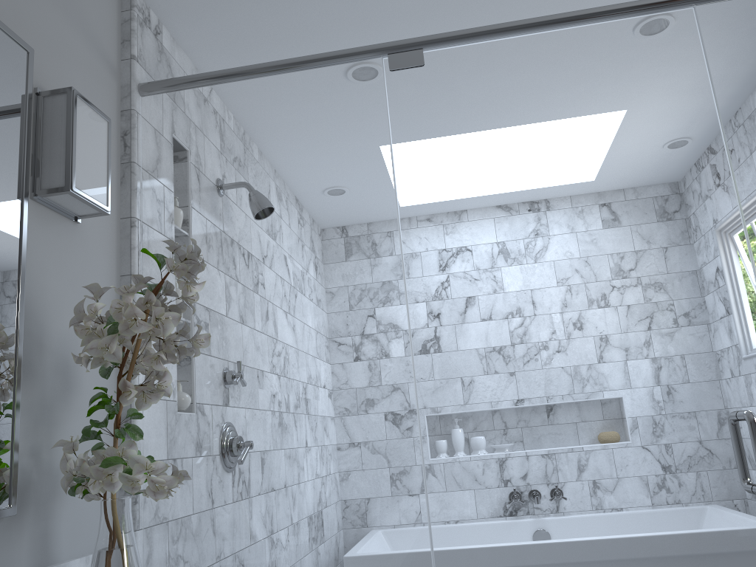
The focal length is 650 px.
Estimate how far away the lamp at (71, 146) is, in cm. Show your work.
Endpoints: (71, 87), (71, 219)
True size ≈ 30.7 cm
Apparent size = 219 − 87 = 132 px
Distance from the camera = focal length × true size ÷ apparent size = 650 × 30.7 ÷ 132 = 151.2 cm
